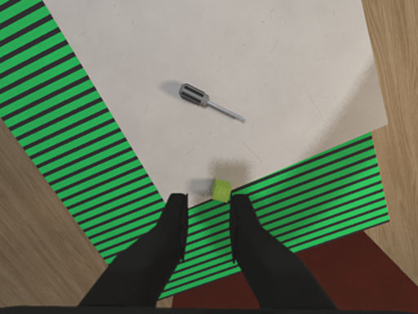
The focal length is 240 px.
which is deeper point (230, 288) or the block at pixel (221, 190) point (230, 288)
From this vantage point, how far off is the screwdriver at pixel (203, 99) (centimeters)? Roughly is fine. 38 centimeters
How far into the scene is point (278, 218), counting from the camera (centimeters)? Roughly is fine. 48 centimeters
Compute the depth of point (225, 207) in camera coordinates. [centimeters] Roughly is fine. 47 centimeters
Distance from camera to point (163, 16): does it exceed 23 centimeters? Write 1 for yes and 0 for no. 1
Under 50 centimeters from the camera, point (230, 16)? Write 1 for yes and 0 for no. 1
